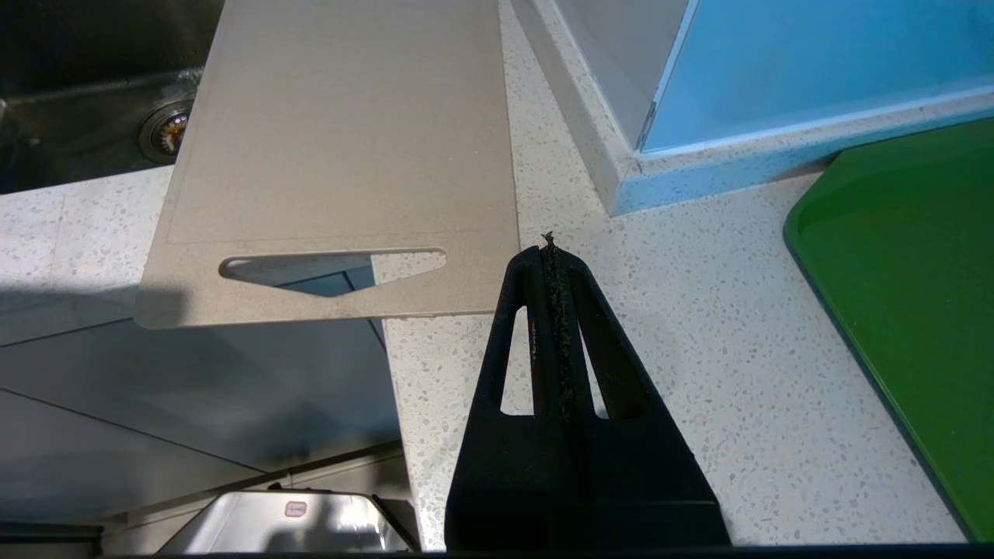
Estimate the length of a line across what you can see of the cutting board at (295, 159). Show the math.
True span ≈ 25.5 cm
Edges: (176, 165), (510, 149)
Span in pixels = sqrt((510 - 176)^2 + (165 - 149)^2) = 334 px
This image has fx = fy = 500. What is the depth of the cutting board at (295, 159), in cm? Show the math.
Distance from the camera = focal length * true span / span in pixels = 500 * 25.5 / 334 = 38.2 cm
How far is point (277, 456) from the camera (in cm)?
92.4
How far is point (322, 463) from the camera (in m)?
1.073
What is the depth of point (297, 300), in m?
0.330
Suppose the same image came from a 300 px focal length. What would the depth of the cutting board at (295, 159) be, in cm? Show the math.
Distance from the camera = focal length * true span / span in pixels = 300 * 25.5 / 334 = 22.9 cm
